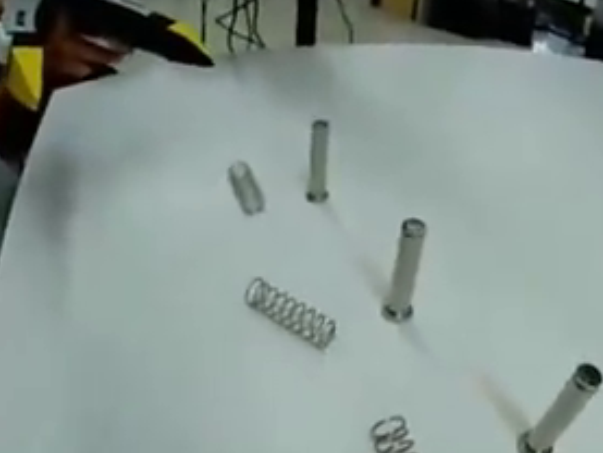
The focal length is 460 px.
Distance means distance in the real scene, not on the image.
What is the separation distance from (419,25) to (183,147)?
5013 mm

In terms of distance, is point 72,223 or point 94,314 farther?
point 72,223

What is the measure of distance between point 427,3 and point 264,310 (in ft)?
17.715

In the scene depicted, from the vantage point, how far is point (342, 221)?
12.30 inches

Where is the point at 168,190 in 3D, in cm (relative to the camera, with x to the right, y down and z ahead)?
(-10.2, -2.9, 34.5)

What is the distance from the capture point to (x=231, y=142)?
41.4 cm

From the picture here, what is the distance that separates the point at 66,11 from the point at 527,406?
39.6 centimetres

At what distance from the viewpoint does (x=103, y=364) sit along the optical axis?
211 mm

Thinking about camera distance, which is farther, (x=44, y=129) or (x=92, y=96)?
(x=92, y=96)

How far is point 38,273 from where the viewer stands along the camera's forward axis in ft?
0.883

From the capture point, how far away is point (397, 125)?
1.495ft

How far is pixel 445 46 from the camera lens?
0.783 m

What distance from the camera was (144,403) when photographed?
0.636 ft

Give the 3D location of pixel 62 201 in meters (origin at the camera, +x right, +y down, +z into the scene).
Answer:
(-0.195, -0.026, 0.340)

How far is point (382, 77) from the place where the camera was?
59.0 centimetres

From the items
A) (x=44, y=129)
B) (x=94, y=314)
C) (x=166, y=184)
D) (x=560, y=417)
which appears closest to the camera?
(x=560, y=417)

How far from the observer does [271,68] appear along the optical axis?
614 mm

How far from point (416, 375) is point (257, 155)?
24.4cm

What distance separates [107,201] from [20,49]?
0.467 feet

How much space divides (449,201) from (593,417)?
196mm

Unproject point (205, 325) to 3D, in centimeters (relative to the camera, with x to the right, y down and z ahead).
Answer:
(-5.1, 5.0, 23.4)

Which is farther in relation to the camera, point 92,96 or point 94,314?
point 92,96

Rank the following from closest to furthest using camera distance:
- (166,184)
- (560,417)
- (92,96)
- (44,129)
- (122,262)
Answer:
(560,417)
(122,262)
(166,184)
(44,129)
(92,96)
